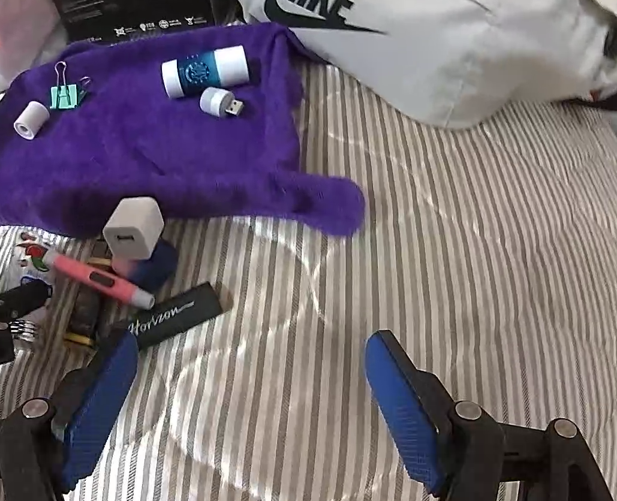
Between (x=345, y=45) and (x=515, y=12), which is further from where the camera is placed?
(x=345, y=45)

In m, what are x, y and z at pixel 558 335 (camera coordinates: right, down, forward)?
(0.170, 0.057, 0.202)

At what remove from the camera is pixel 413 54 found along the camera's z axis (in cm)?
23.8

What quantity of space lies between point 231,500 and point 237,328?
100 mm

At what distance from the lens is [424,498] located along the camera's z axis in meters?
0.160

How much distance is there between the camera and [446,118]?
27.4cm

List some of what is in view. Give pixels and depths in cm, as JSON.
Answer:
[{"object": "grey Nike bag", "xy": [424, 5], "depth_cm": 20.5}, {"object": "Horizon case", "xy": [178, 310], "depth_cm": 20.2}]

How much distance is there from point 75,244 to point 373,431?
24.0cm

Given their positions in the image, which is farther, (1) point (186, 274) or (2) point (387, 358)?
(1) point (186, 274)

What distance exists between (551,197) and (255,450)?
281 mm

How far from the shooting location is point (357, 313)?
0.212m

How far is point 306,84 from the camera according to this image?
31.7 cm

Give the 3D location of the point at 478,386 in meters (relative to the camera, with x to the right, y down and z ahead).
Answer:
(0.101, 0.078, 0.189)

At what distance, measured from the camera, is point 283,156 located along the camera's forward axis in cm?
21.9

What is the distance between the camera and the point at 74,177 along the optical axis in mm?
263

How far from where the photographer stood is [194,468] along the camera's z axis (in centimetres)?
16.7

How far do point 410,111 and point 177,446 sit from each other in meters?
0.295

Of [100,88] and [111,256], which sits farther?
[100,88]
